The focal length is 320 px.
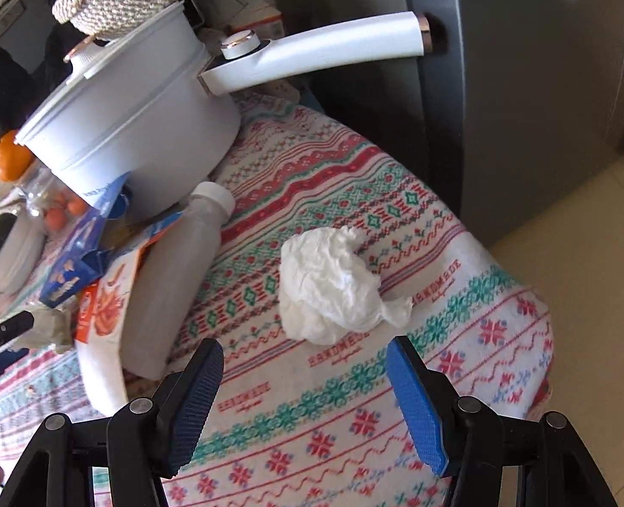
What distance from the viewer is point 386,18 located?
0.665 ft

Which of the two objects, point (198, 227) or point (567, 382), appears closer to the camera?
point (198, 227)

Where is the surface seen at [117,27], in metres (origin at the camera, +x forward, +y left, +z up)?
(0.220, 0.200, 0.237)

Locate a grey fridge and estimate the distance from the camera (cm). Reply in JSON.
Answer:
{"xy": [540, 97], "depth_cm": 25.8}

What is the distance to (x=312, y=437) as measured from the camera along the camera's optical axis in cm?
16.0

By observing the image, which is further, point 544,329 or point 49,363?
point 49,363

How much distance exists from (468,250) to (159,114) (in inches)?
10.57

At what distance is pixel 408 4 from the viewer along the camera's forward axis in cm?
21.6

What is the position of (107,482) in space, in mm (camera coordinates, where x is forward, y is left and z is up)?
(170, 169, -190)

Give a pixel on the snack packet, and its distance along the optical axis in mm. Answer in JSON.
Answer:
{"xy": [105, 310], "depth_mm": 193}

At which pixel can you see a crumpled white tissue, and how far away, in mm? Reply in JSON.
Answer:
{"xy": [334, 286], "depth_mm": 168}

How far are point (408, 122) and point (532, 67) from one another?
174mm

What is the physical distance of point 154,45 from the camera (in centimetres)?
20.2

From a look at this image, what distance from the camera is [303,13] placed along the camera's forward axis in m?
0.450

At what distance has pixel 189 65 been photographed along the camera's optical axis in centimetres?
24.4

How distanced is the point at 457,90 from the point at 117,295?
1.054 feet

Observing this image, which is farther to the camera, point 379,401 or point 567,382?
point 567,382

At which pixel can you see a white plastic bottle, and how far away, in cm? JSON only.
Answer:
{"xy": [177, 277], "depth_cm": 21.9}

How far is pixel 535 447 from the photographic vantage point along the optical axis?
4.7 cm

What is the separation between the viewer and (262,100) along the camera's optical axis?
1.302 ft

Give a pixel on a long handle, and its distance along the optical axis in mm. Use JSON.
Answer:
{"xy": [327, 50], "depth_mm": 225}

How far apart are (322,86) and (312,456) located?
57.5 centimetres
